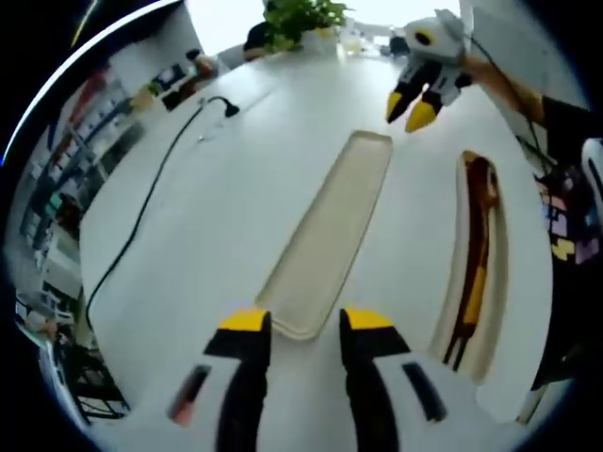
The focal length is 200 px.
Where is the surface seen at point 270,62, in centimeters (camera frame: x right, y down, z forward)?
(-17.0, -74.1, 67.5)

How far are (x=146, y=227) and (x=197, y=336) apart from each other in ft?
0.65

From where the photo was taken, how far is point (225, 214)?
0.20 m

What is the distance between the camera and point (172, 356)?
124 mm

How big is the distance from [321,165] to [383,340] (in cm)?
18.5

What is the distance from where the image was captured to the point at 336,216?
17.5cm

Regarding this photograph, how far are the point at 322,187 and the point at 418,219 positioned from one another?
98 millimetres

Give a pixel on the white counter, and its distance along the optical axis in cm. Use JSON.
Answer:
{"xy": [236, 207], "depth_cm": 20.5}

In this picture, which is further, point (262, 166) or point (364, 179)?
point (262, 166)

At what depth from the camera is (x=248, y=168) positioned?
237mm

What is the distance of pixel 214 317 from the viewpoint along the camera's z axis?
14.3 centimetres

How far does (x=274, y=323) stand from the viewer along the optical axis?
13.4cm

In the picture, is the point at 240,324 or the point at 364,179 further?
the point at 364,179

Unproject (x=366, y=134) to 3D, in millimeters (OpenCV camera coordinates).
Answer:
(75, -115, 228)

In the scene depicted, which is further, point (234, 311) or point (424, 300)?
point (234, 311)

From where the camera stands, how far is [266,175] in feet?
0.73

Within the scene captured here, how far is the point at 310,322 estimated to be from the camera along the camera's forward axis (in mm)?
131

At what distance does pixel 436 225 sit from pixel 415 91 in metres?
0.19
